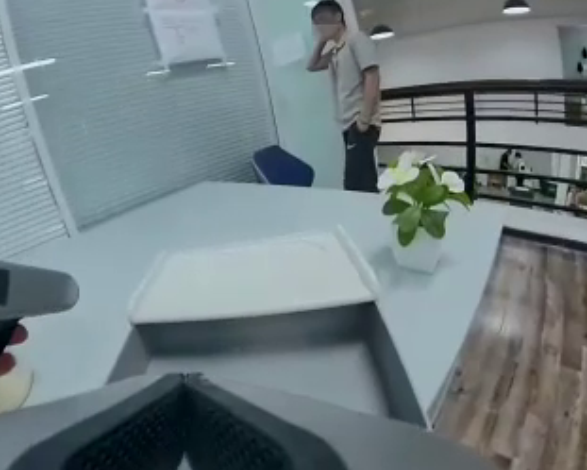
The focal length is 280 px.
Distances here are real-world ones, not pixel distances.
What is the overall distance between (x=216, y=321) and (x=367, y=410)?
0.503 feet

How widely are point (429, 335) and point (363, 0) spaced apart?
4.31m

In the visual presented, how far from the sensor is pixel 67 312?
0.36m

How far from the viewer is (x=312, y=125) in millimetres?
1914

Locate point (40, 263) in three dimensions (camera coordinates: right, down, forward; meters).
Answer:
(-0.662, 0.078, 0.557)

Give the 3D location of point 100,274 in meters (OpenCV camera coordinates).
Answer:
(-0.382, 0.083, 0.482)

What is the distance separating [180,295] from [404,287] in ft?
0.92

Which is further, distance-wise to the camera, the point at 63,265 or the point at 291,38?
the point at 291,38

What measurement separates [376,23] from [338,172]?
252.6cm

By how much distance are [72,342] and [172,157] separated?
0.90 meters

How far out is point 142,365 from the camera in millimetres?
248

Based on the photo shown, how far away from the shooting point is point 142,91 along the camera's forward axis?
894mm

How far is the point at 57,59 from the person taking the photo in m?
0.63

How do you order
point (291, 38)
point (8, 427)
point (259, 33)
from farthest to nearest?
point (291, 38)
point (259, 33)
point (8, 427)

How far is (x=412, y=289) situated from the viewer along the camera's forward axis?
37.9cm

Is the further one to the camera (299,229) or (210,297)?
(299,229)

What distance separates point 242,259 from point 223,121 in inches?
41.53

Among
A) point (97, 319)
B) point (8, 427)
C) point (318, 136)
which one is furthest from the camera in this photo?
point (318, 136)

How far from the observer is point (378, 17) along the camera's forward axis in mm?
3284

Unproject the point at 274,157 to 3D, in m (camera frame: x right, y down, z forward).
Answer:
(-0.075, -0.349, 1.296)

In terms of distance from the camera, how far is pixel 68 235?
29.44 inches

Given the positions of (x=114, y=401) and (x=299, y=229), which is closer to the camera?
(x=114, y=401)

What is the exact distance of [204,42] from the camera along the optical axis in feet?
3.46
